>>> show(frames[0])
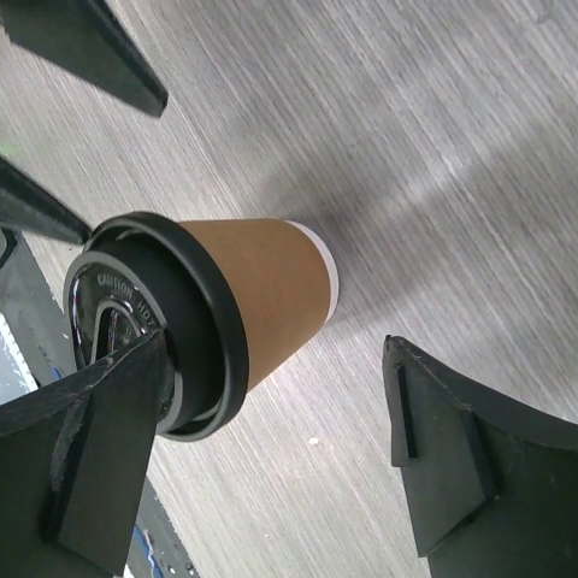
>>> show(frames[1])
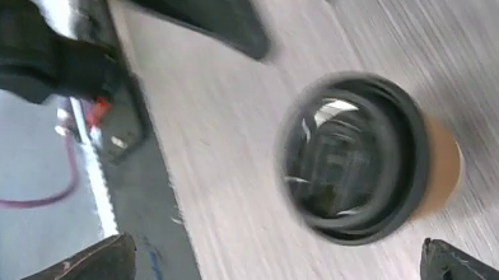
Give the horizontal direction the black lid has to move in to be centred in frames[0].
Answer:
Right.
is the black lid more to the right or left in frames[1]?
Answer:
Right.
